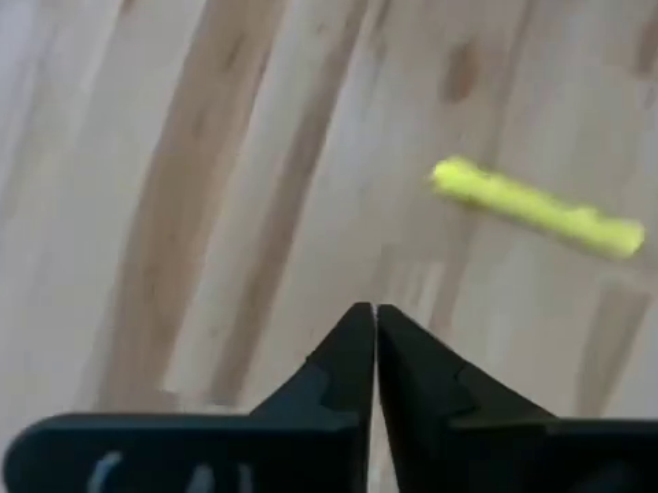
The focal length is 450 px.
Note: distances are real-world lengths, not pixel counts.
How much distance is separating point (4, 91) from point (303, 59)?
0.166 meters

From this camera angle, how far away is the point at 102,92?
25.0 cm

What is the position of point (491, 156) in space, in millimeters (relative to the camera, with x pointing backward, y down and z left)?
(-258, -53, -95)

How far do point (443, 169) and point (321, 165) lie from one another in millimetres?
68

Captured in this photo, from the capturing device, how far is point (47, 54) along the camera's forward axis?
0.249 metres

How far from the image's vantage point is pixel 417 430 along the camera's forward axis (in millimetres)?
72

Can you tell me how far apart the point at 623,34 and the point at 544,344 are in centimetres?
19.4

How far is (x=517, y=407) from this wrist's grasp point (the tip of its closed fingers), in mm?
51

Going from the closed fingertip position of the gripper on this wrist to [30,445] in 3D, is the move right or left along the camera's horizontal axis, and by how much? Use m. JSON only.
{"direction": "left", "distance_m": 0.036}

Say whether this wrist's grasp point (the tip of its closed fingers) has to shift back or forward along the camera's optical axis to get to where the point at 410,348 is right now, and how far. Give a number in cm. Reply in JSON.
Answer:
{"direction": "back", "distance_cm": 2.9}

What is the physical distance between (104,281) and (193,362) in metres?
0.066

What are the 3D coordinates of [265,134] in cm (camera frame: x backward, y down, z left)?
(-25.3, -6.3, 3.6)

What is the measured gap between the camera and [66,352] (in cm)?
24.5

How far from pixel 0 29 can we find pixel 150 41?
0.265 ft

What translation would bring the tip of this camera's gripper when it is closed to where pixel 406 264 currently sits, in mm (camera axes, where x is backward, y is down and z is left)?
(-145, -10, -32)

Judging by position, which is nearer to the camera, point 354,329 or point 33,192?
point 354,329

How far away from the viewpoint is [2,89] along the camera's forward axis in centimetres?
24.8

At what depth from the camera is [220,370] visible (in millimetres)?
248

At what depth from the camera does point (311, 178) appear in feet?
0.832

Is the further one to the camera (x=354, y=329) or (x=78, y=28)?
(x=78, y=28)

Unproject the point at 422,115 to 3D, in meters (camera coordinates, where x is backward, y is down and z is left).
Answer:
(-0.257, -0.076, -0.055)

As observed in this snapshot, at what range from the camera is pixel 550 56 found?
10.29 inches

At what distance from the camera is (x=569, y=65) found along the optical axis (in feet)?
0.859

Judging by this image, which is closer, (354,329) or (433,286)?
(354,329)

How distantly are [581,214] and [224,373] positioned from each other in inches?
8.61
